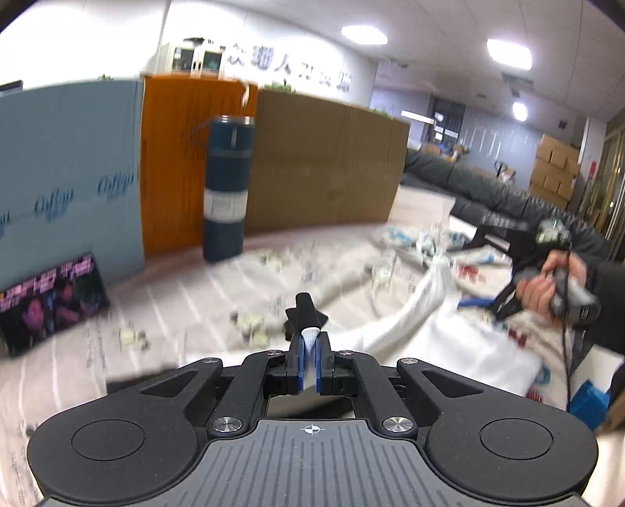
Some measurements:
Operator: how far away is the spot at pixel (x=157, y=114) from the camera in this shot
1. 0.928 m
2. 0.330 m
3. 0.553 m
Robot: 2. 0.330 m
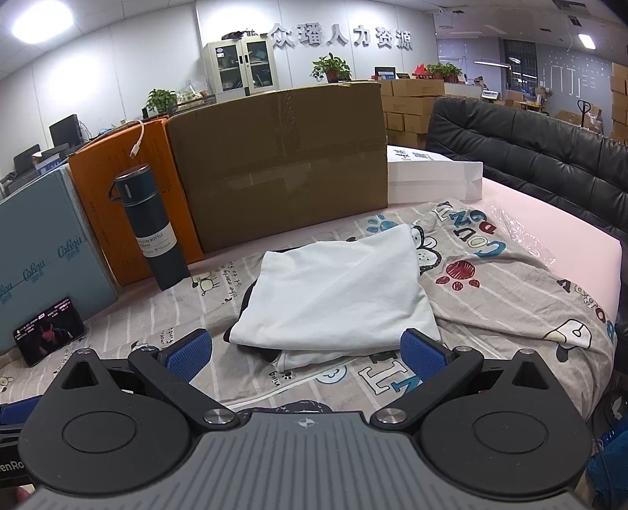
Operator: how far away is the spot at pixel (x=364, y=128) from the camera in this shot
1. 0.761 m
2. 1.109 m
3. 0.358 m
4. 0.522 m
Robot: 4. 0.522 m
